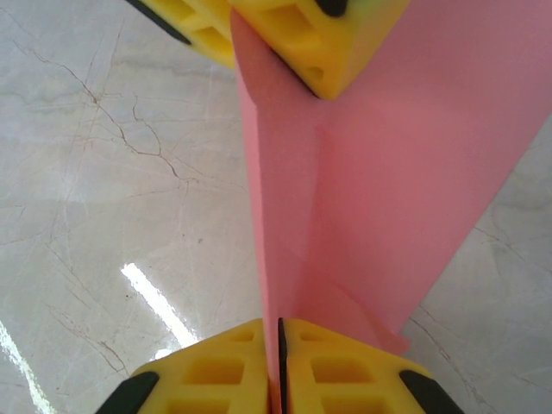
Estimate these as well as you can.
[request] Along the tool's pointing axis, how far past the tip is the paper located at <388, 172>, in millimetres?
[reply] about 34 mm
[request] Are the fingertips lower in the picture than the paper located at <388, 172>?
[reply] yes
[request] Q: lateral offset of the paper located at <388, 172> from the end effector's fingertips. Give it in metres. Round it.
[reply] 0.04 m right
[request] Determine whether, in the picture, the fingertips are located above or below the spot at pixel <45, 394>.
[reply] above
